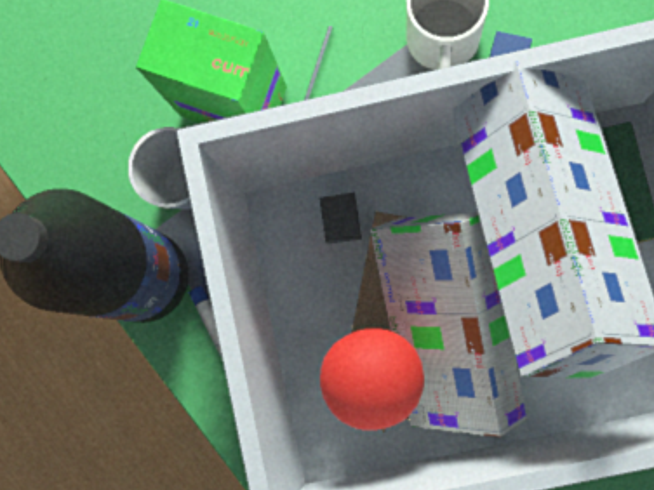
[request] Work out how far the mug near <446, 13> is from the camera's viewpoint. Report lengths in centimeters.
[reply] From the lens, the mug near <446, 13> is about 93.7 cm away.
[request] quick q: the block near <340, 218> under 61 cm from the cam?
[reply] no
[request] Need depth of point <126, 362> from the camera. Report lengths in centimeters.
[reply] The distance from the camera to point <126, 362> comes out to 182.4 cm.
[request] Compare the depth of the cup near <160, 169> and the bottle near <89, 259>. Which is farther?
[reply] Comparing the cup near <160, 169> with the bottle near <89, 259>, the object at greater depth is the cup.
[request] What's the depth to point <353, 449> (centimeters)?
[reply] The camera sees point <353, 449> at a depth of 89.9 cm.
